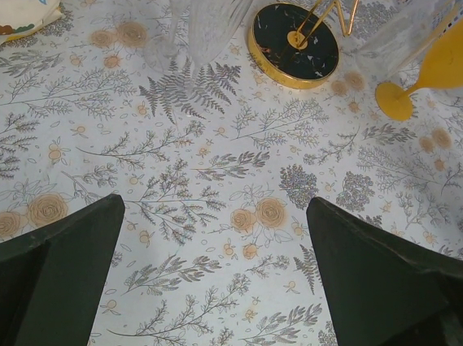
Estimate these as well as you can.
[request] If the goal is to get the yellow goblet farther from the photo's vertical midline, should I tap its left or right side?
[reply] left
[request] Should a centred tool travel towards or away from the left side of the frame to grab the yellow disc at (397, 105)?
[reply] away from
